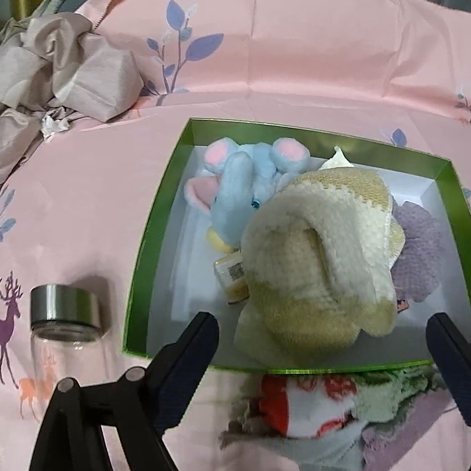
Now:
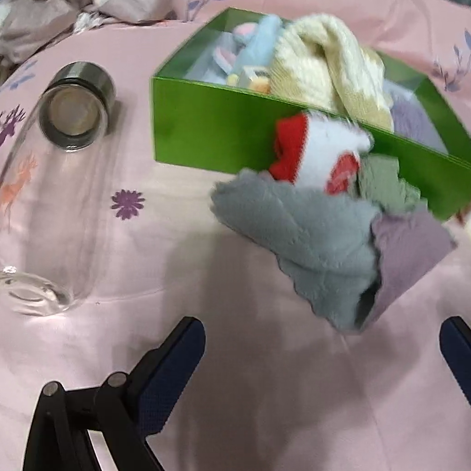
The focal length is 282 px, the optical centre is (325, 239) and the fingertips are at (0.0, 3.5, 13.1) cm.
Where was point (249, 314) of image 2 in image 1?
out of view
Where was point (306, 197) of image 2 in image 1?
[296, 443]
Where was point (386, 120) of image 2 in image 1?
[389, 308]
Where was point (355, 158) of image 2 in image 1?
[339, 421]
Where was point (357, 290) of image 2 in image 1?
out of view
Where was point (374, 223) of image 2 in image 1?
[364, 431]
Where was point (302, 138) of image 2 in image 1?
[283, 420]
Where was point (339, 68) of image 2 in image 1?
[328, 262]
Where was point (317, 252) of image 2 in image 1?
[313, 459]
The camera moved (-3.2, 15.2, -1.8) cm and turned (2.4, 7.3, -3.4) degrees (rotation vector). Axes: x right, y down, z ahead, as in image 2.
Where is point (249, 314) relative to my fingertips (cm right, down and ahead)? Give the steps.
Same point in image 1: out of view, so can't triangulate
Estimated depth: about 14.8 cm
Right of the camera: about -4.2 cm
Down from the camera: about 4.1 cm
Offset = (right, down, depth) - fingertips = (-4.2, 4.1, 14.8) - (0.0, 3.5, 13.1) = (-4.2, 0.6, 1.7) cm
Between the fingers? no
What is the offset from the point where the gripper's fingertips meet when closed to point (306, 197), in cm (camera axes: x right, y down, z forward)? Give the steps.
Same point in image 1: (296, 443)
Lens distortion: too large to triangulate
Estimated depth: about 14.9 cm
Right of the camera = (x - centre x) * depth / focal length = (306 - 325) * 14.9 / 282 = -1.0 cm
Down from the camera = (y - centre y) * depth / focal length = (197 - 239) * 14.9 / 282 = -2.2 cm
Offset = (right, down, depth) - fingertips = (-1.0, -2.2, 14.9) - (0.0, 3.5, 13.1) = (-1.0, -5.7, 1.8) cm
Between the fingers? no
